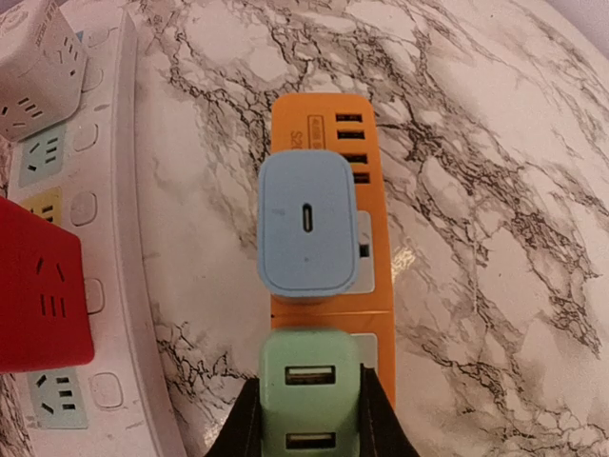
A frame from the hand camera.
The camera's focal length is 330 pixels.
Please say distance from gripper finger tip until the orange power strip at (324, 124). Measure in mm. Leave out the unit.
112

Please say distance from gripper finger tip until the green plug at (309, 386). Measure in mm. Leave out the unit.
22

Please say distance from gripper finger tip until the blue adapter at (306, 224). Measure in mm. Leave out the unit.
53

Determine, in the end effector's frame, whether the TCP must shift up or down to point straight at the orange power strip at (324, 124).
up

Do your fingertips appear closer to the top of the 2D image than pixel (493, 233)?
no

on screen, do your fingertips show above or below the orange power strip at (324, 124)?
below

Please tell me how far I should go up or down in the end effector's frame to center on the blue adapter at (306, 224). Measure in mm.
up: 49

